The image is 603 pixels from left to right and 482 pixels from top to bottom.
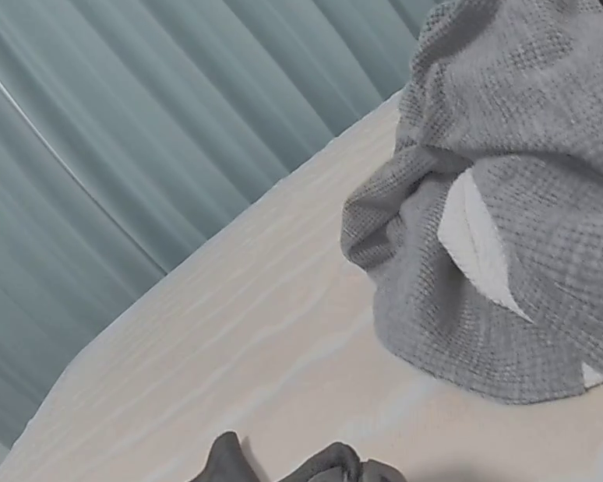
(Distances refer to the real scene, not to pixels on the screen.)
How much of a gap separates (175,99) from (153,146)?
179 mm

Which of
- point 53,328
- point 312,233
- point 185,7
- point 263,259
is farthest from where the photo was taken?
point 53,328

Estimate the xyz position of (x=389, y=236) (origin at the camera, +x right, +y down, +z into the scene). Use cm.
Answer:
(5.5, -0.3, 24.9)

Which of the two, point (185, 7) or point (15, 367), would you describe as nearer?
point (185, 7)

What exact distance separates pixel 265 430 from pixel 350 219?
0.140 meters

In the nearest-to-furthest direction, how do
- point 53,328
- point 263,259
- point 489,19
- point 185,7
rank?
point 489,19 < point 263,259 < point 185,7 < point 53,328

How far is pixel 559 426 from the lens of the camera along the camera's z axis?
0.101 m

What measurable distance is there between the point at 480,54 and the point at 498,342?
116 mm

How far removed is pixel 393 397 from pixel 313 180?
1.885ft

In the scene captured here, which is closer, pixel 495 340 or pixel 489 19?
pixel 495 340

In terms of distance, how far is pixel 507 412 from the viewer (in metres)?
0.118

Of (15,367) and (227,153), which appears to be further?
(15,367)

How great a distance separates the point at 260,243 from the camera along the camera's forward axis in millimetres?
592

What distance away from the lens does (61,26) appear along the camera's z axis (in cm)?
119.5

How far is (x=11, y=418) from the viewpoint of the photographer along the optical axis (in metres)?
1.822

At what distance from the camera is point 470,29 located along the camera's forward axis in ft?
0.524

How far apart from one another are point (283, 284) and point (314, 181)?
0.351 meters

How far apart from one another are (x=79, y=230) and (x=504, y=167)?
1609 millimetres

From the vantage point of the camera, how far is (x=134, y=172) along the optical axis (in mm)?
1374

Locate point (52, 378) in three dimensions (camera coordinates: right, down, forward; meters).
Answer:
(-1.188, 0.626, 1.695)

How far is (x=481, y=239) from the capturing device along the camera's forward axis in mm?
140

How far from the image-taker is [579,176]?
0.102 m

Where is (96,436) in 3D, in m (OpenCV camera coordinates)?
(-0.239, 0.219, 0.409)
